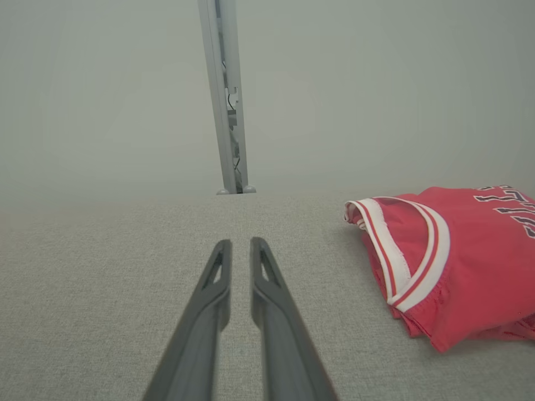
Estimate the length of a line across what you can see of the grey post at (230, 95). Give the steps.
True size ≈ 7.4 cm
Opposite edges: (211, 98), (241, 94)
Size in pixels = √((241 - 211)² + (98 - 94)²) = 30 px
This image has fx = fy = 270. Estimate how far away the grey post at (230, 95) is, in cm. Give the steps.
Distance from the camera = focal length × true size / size in pixels = 270 × 7.4 / 30 = 66.6 cm
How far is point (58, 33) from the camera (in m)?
0.602
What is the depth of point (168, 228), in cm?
38.3
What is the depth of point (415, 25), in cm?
57.0
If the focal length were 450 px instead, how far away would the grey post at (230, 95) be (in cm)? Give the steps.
Distance from the camera = focal length × true size / size in pixels = 450 × 7.4 / 30 = 111.0 cm
